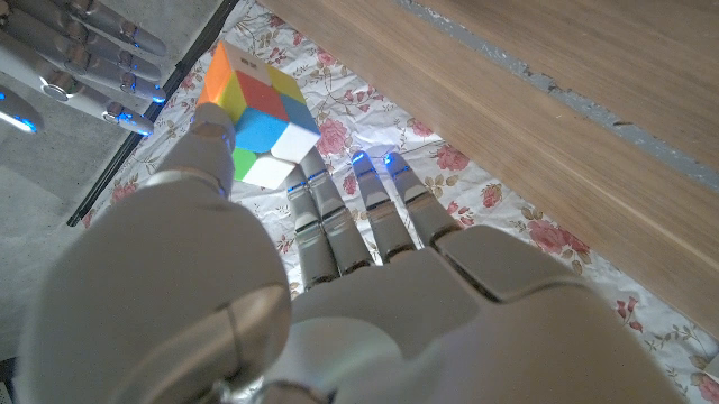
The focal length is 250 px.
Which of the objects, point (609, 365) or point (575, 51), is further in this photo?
point (575, 51)

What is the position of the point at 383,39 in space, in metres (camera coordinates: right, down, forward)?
(0.044, -0.229, 0.372)

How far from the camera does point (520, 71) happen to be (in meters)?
0.239

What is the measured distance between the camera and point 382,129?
0.546 m

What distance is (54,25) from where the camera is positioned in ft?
0.631

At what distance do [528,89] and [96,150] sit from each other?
3.557 feet

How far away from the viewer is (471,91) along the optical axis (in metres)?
0.319

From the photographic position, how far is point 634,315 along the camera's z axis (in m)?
0.398

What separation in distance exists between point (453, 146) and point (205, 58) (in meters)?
0.729

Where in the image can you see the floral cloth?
(506,225)

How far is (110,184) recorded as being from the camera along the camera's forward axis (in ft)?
2.555

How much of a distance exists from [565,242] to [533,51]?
34.5 cm

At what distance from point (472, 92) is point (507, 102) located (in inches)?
1.85

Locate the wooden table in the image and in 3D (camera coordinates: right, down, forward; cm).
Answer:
(584,69), at (17.9, -9.9, 19.5)

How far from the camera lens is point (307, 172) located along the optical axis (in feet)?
0.509

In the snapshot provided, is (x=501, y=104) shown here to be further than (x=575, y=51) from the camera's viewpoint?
Yes

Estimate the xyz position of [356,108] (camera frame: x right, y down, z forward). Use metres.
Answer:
(0.007, -0.207, 0.569)

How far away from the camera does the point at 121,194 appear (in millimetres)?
760

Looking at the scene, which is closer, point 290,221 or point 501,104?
point 501,104
